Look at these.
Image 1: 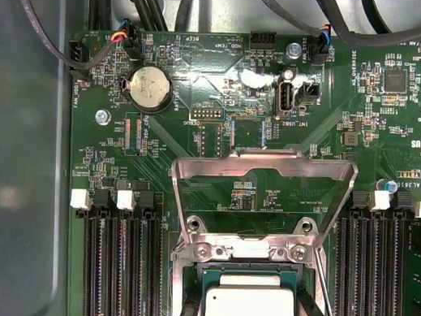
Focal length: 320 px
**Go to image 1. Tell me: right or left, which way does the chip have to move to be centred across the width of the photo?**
left

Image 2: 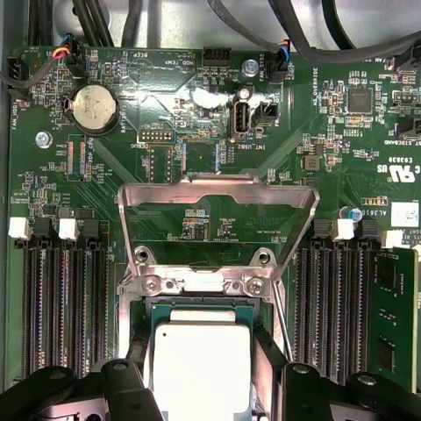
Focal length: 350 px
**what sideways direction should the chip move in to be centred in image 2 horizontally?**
left

